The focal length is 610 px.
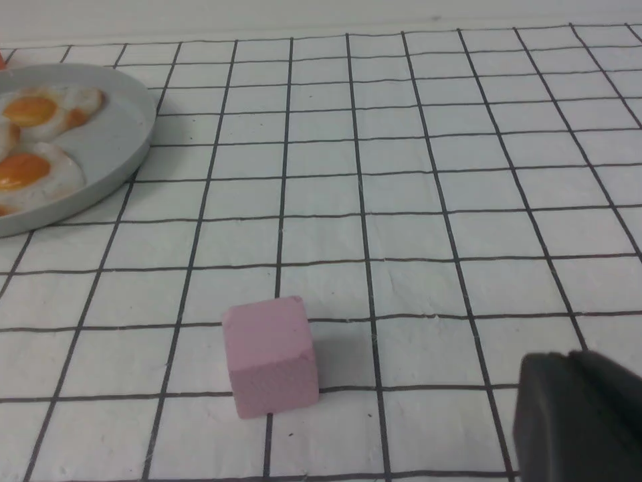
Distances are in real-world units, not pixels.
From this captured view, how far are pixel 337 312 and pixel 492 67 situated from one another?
0.283 metres

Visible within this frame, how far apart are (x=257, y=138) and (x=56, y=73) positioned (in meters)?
0.172

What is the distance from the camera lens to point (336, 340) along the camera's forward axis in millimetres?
289

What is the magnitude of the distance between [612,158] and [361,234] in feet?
0.575

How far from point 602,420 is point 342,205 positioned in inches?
11.06

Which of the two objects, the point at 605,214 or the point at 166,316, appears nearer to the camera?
the point at 166,316

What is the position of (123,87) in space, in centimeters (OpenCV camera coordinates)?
(-14.6, -11.3, 45.1)

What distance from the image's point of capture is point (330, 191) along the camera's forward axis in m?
0.375

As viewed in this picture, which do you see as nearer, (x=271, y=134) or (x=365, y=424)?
(x=365, y=424)

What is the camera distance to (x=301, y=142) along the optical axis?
41.6 cm

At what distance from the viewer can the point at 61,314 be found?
307 mm

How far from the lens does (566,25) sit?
53.7cm

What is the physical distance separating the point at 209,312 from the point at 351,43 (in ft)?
1.031

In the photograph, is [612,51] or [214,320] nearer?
[214,320]

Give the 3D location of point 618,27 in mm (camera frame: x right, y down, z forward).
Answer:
(258, -185, 531)

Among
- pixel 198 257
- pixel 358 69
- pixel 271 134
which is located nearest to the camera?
pixel 198 257

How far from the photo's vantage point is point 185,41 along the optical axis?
54.0 centimetres

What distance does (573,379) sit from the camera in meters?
0.097

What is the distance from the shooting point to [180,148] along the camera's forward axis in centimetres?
41.6

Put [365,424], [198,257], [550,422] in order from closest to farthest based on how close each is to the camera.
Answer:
[550,422] → [365,424] → [198,257]

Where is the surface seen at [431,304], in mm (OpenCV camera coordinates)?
(56, 32, 304)

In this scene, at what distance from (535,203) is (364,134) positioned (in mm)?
126

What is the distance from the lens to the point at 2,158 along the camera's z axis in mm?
392
